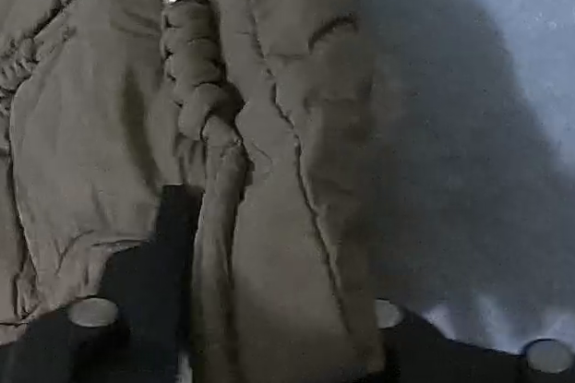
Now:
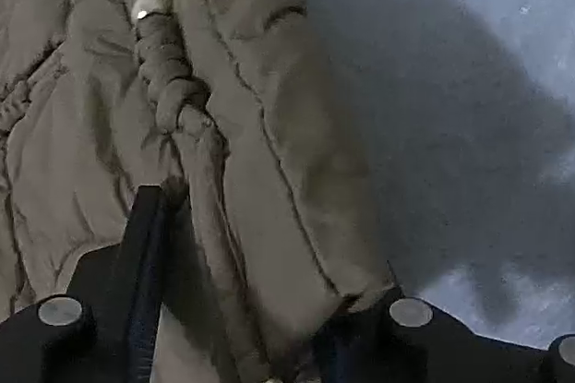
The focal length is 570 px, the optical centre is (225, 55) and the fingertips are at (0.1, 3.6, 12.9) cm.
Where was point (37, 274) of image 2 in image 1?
[40, 254]
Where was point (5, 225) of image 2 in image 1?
[8, 196]
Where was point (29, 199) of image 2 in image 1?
[32, 171]
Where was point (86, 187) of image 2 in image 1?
[100, 171]
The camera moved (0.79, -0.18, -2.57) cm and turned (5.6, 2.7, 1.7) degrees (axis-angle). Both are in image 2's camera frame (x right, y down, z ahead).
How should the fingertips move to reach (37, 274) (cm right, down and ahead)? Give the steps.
Match in image 1: (40, 254)
Lens distortion: too large to triangulate
Estimated depth ≈ 17.7 cm
Right of the camera ≈ -6.4 cm
Down from the camera ≈ 7.5 cm
Offset = (right, down, depth) - fingertips = (-6.4, 7.5, 17.7) - (0.1, 3.6, 12.9) = (-6.5, 3.9, 4.8) cm
Would closing now pinch that exact spot? no
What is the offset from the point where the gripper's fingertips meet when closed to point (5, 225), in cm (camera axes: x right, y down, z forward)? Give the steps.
Match in image 1: (8, 196)
Lens distortion: too large to triangulate
Estimated depth ≈ 20.0 cm
Right of the camera ≈ -8.4 cm
Down from the camera ≈ 6.5 cm
Offset = (right, down, depth) - fingertips = (-8.4, 6.5, 20.0) - (0.1, 3.6, 12.9) = (-8.5, 2.9, 7.1) cm
Would closing now pinch that exact spot? no
